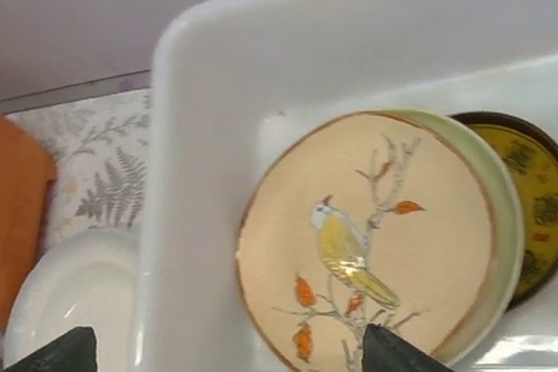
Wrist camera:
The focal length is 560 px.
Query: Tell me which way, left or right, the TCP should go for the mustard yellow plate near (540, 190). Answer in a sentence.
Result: With the gripper as reference, the mustard yellow plate near (540, 190) sits to the right.
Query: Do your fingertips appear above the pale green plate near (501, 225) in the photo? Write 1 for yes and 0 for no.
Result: 0.
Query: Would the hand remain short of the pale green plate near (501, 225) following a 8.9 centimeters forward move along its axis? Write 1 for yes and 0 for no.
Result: 1
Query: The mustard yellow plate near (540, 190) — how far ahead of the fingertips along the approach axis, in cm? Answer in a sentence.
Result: Along the tool axis, the mustard yellow plate near (540, 190) sits beyond the tool tip by 20.0 centimeters.
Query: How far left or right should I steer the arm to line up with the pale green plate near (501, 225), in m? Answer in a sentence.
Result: Measured left/right from the fingertips, the pale green plate near (501, 225) sits 0.171 meters right.
